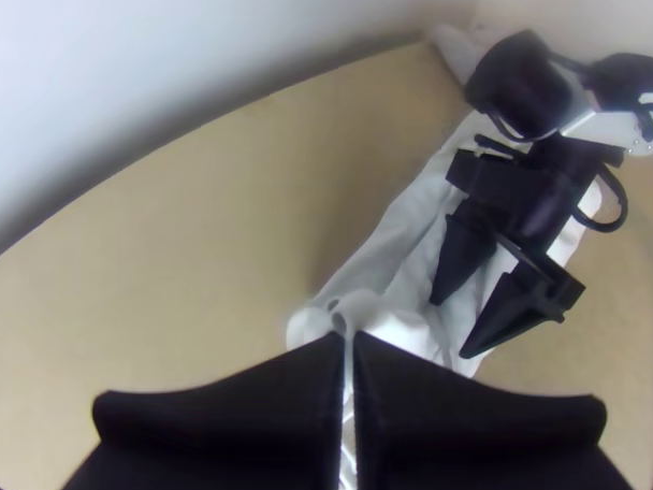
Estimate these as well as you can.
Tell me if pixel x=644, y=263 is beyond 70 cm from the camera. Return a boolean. false
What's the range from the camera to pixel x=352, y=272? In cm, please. ~33 cm
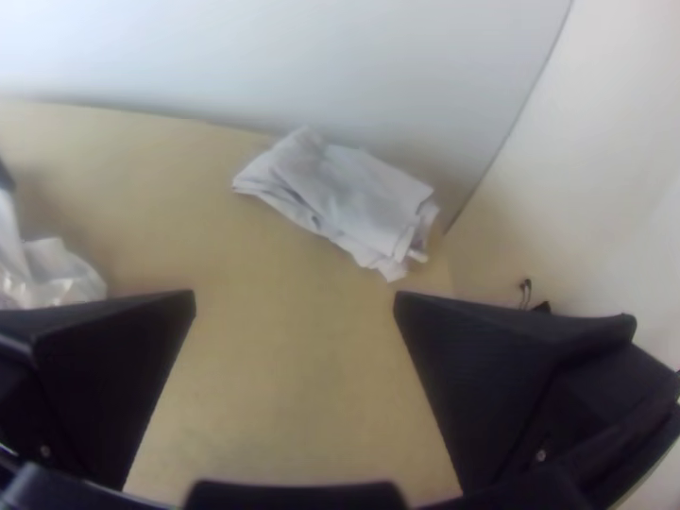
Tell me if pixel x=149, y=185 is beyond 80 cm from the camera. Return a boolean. false
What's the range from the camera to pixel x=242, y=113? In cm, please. ~71 cm
